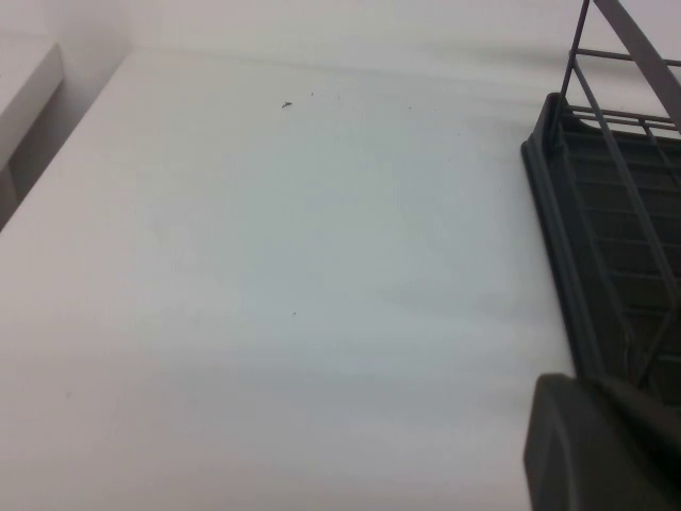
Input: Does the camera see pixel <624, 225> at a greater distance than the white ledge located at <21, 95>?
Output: No.
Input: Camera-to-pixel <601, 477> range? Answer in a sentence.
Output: In camera coordinates, pixel <601, 477> has a depth of 77 millimetres.
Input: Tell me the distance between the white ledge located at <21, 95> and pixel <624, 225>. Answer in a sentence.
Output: From the white ledge located at <21, 95> to pixel <624, 225> it is 439 millimetres.
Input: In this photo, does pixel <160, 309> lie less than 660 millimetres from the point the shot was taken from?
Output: Yes.
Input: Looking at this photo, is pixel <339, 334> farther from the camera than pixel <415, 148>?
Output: No.
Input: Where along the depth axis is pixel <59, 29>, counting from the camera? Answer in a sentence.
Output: From where the picture was taken, pixel <59, 29> is about 540 millimetres away.
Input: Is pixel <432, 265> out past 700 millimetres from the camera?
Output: No.
